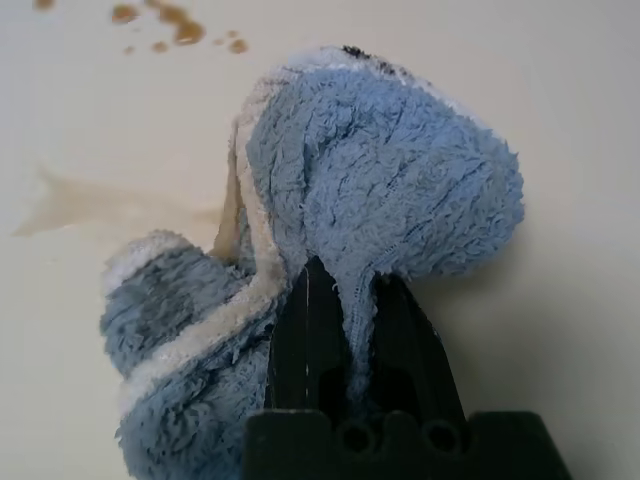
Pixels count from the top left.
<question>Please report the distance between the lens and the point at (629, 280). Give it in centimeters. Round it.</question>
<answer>The picture puts the point at (629, 280) at a depth of 12 centimeters.</answer>
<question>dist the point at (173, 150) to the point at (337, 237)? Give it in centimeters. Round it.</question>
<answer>As the crow flies, the point at (173, 150) to the point at (337, 237) is 9 centimeters.</answer>
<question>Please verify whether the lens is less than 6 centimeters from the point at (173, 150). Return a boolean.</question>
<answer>false</answer>
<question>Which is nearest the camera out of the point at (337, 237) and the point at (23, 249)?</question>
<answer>Comparing how far the point at (337, 237) and the point at (23, 249) are from the camera, the nearer is the point at (337, 237).</answer>
